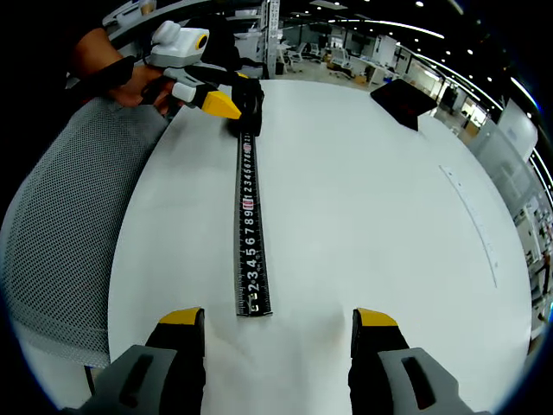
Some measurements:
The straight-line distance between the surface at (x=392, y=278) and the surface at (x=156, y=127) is 46.3cm.
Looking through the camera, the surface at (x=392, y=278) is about 14.9cm away.
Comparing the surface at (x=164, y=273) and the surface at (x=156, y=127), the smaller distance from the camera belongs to the surface at (x=164, y=273).
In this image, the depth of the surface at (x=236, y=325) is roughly 12.6cm.
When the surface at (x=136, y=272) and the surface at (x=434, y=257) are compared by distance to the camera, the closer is the surface at (x=136, y=272).
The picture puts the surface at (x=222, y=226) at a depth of 17.2cm.
